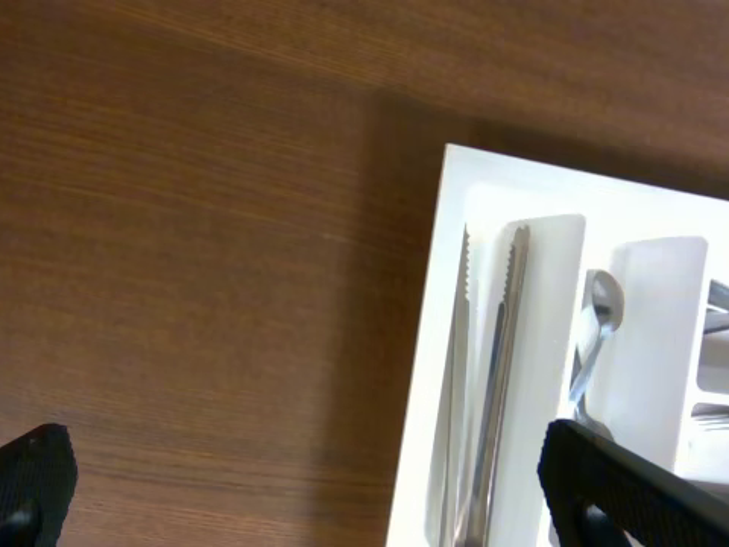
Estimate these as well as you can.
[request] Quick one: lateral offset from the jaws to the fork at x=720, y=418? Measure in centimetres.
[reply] Right: 28.9 cm.
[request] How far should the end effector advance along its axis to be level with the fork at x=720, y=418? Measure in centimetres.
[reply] 19.5 cm.
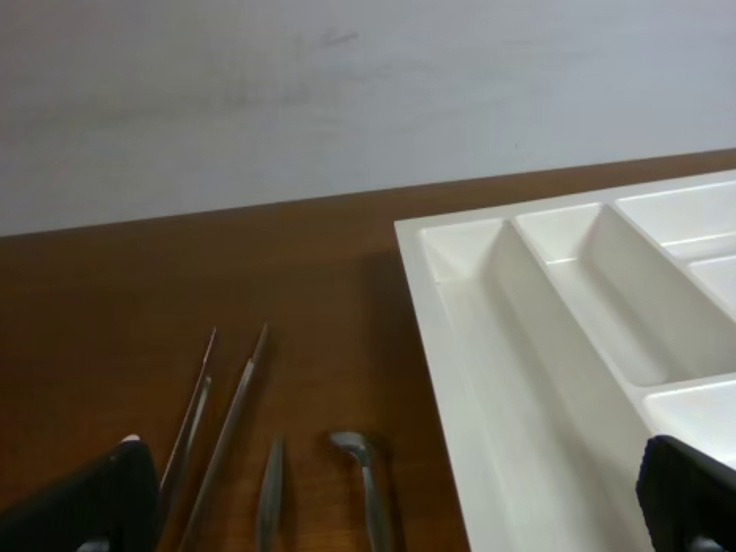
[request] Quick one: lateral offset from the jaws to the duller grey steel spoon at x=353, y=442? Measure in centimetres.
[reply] Left: 2.8 cm.
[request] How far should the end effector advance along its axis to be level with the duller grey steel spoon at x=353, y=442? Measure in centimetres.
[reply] 15.8 cm.
